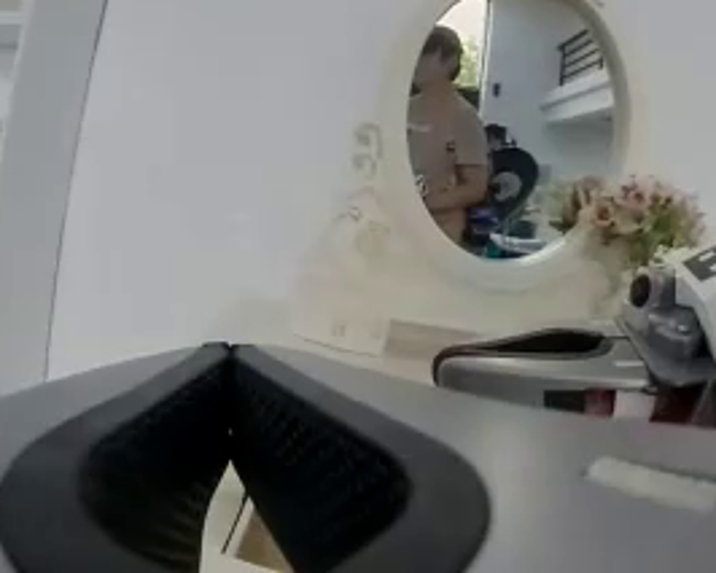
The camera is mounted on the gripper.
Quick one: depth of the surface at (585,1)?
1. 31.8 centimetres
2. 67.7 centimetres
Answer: 2
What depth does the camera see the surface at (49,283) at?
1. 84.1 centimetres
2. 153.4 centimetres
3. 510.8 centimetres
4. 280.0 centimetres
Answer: 1
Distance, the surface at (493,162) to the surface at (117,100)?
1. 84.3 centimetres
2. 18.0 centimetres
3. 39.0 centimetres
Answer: 1
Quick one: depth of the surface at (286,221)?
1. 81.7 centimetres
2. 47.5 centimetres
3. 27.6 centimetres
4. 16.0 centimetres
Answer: 1
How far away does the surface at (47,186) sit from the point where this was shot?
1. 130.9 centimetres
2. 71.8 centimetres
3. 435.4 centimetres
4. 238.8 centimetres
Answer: 2
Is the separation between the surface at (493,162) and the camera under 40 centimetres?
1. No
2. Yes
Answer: 1
